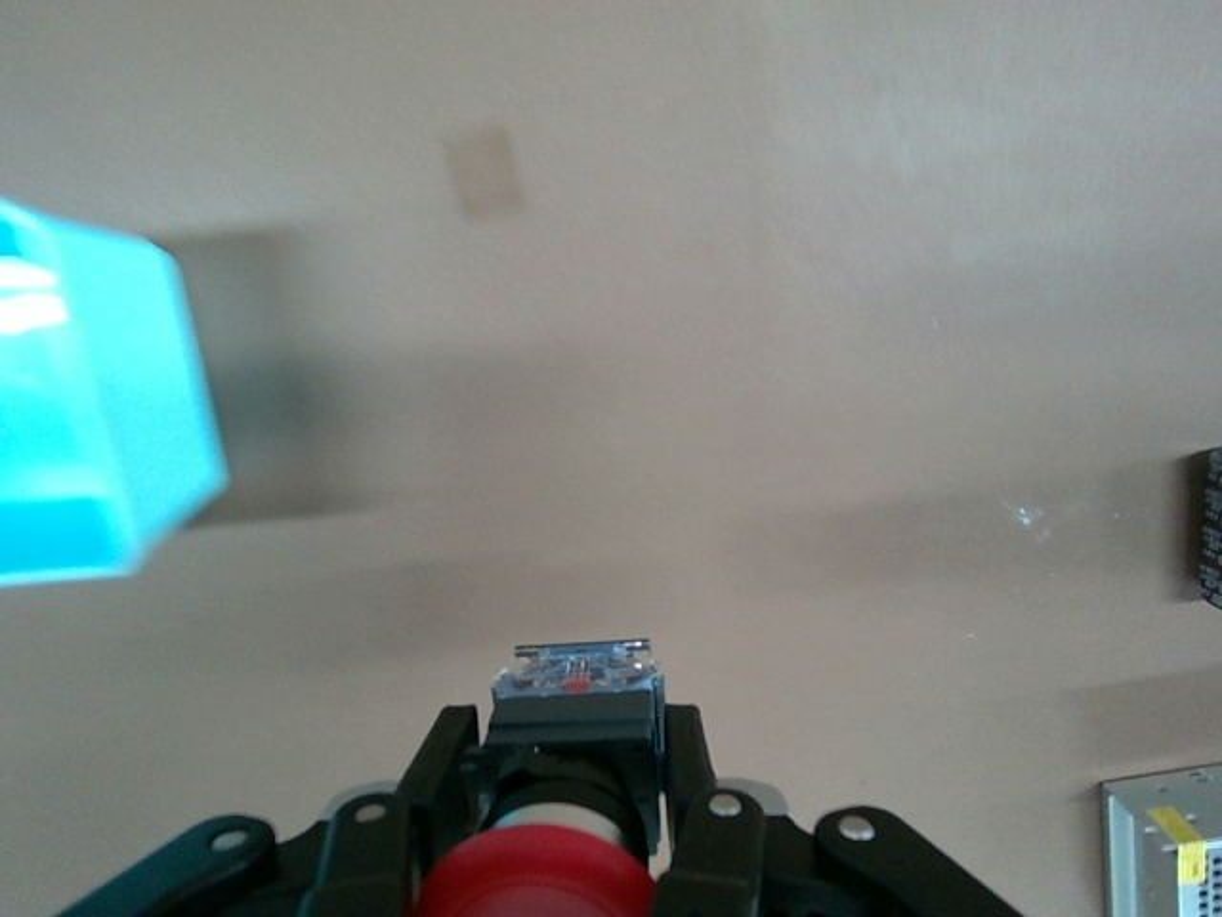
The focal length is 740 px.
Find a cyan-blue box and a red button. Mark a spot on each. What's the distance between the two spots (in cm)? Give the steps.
Cyan-blue box: at (96, 440), depth ≈ 21.9 cm
Red button: at (531, 885), depth ≈ 10.7 cm
Difference in the image plane ≈ 15.8 cm
Depth difference = 21.9 - 10.7 = 11.2 cm
Total distance = sqrt(difference in the image plane^2 + depth difference^2) = sqrt(15.8^2 + 11.2^2) = 19.4 cm
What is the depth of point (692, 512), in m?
0.29
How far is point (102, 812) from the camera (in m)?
0.33
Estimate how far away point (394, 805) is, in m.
0.12
